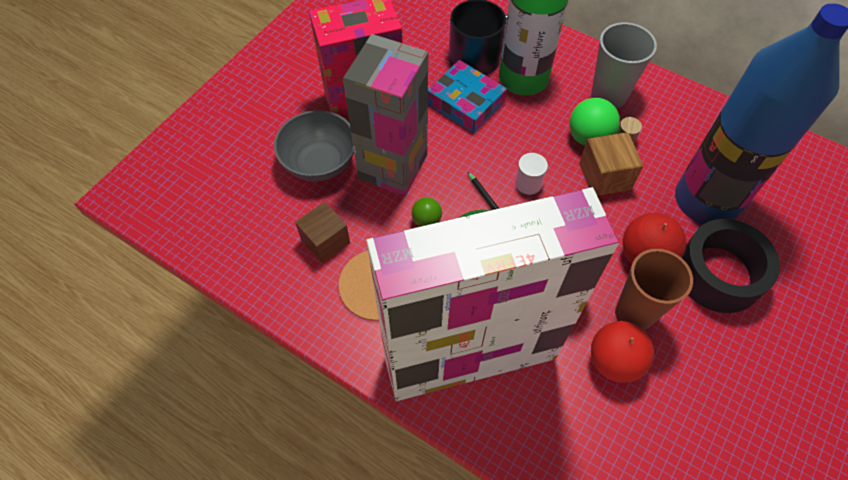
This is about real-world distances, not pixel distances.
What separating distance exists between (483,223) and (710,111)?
0.585m

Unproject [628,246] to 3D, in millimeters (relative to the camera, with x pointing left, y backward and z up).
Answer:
(-248, -787, -8)

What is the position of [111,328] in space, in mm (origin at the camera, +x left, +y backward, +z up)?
(726, -1509, -205)

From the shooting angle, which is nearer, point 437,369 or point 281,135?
point 437,369

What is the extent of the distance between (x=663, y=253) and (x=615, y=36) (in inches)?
13.82

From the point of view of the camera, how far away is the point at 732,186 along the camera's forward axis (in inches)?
30.38

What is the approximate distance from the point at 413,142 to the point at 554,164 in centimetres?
21.3

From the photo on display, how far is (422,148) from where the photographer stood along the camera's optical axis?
0.864 meters

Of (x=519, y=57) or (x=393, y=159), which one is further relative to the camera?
(x=519, y=57)

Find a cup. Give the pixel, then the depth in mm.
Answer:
(619, 72), 871 mm

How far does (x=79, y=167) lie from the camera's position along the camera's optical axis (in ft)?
5.684

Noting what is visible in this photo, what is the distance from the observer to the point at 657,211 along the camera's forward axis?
860mm

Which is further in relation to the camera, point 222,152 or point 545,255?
point 222,152

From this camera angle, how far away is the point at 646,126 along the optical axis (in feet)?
3.052

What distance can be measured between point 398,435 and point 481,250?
0.975 meters

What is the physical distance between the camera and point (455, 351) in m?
0.640

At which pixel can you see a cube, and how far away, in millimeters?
(323, 232), 791 millimeters

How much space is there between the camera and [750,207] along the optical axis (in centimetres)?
86.3

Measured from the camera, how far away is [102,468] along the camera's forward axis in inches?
53.43
